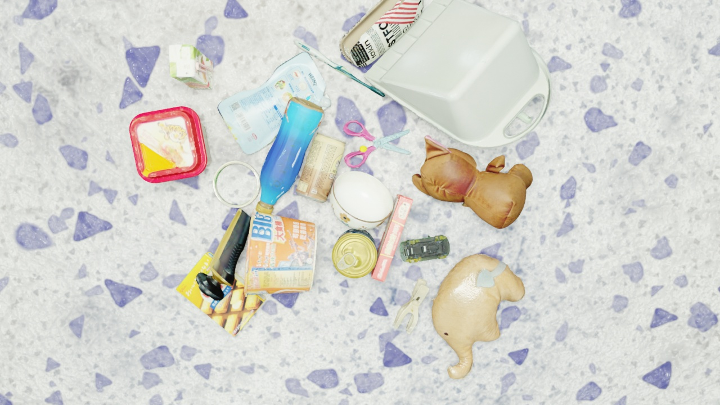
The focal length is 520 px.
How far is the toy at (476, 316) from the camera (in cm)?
92.8
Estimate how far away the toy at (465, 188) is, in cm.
89.5
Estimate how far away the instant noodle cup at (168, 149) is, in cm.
88.2
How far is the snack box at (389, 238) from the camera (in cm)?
92.0
